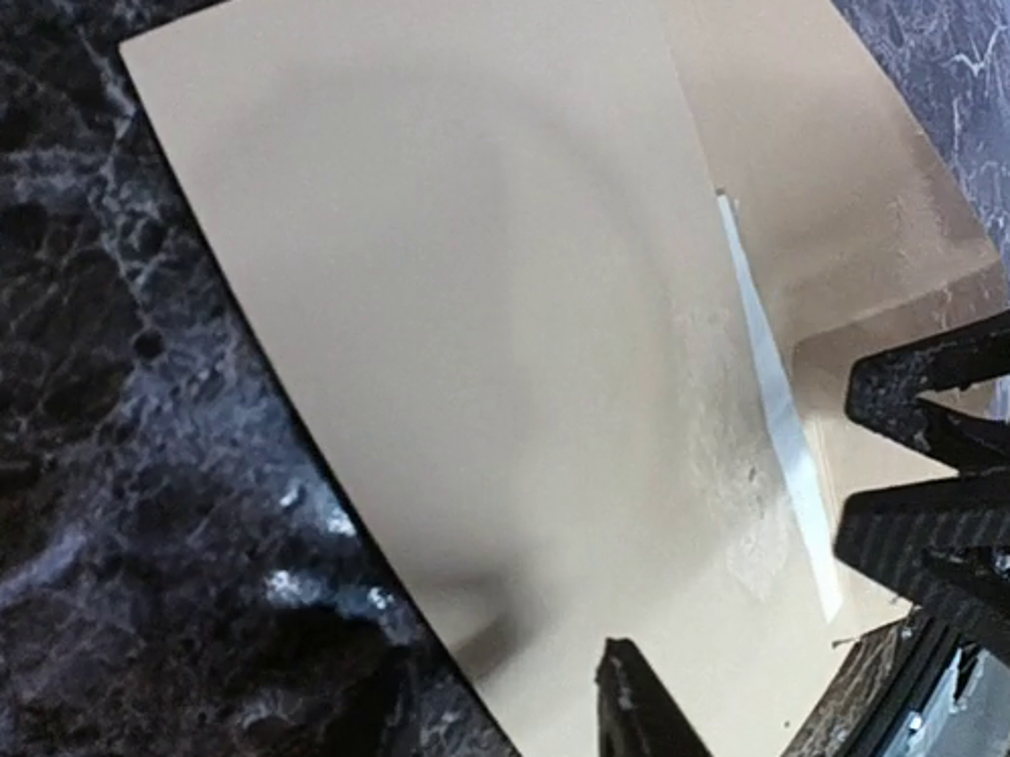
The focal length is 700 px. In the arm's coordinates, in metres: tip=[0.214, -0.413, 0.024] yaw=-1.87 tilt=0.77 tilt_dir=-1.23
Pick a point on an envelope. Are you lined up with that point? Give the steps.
Envelope: at (560, 360)
Going straight down, the gripper lands at: (476, 651)
Offset right in the image ≈ 0.016 m
Offset up in the image ≈ 0.046 m
Image right, in the arm's axes = (cos(yaw), sin(yaw)) = (cos(-1.87), sin(-1.87)) = (-0.295, -0.956)
Image up, in the arm's axes = (-sin(yaw), cos(yaw)) = (0.956, -0.295)
Move = offset right * image right + offset up * image up = 0.016 * (-0.295, -0.956) + 0.046 * (0.956, -0.295) = (0.039, -0.029) m
New position = tip + move = (0.214, -0.413) + (0.039, -0.029) = (0.253, -0.442) m
Length of the move = sqrt(0.039^2 + (-0.029)^2) = 0.049 m
Lined up (within 0.02 m)? 0.049 >= 0.02, so no
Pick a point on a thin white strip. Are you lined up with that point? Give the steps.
Thin white strip: at (777, 392)
Going straight down, the gripper lands at: (476, 651)
Offset right in the image ≈ 0.085 m
Offset up in the image ≈ 0.034 m
Image right, in the arm's axes = (cos(yaw), sin(yaw)) = (cos(-1.87), sin(-1.87)) = (-0.295, -0.956)
Image up, in the arm's axes = (-sin(yaw), cos(yaw)) = (0.956, -0.295)
Move = offset right * image right + offset up * image up = 0.085 * (-0.295, -0.956) + 0.034 * (0.956, -0.295) = (0.007, -0.091) m
New position = tip + move = (0.214, -0.413) + (0.007, -0.091) = (0.221, -0.504) m
Length of the move = sqrt(0.007^2 + (-0.091)^2) = 0.091 m
Lined up (within 0.02 m)? 0.091 >= 0.02, so no
